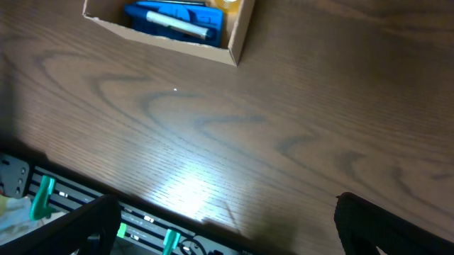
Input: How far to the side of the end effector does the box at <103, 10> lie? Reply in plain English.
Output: Something like 0.165 meters to the left.
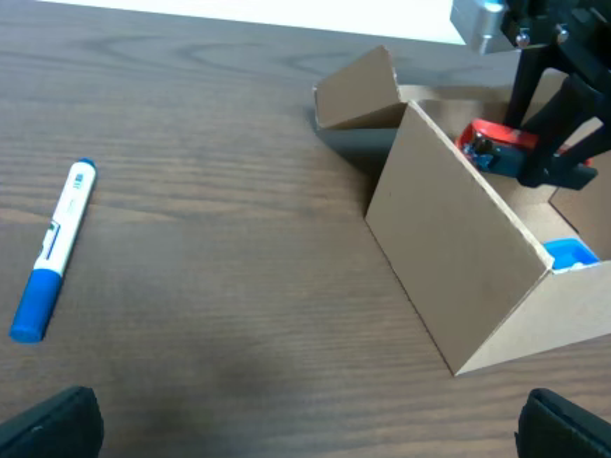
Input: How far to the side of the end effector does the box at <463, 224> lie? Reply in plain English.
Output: Something like 0.082 meters to the right.
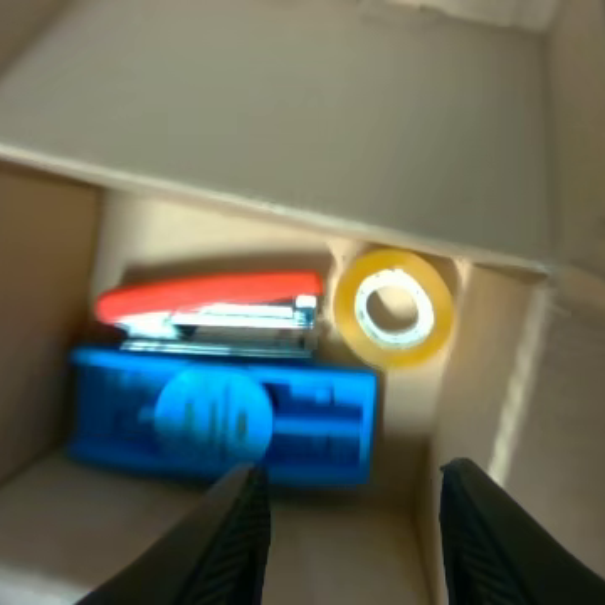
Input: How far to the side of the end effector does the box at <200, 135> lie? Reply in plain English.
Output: Something like 0.051 meters to the left.
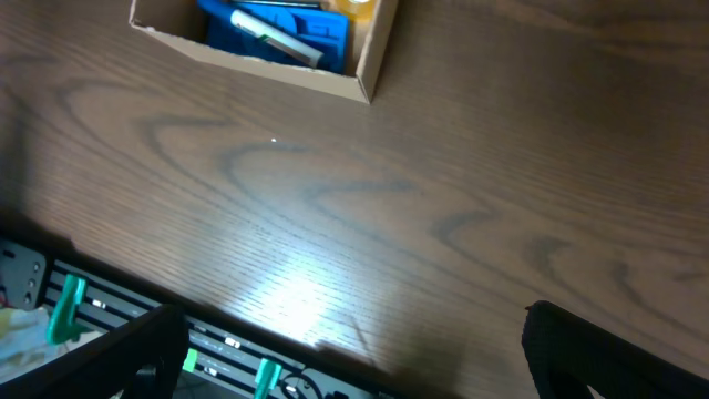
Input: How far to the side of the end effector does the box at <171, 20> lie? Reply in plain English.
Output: Something like 0.163 meters to the left.
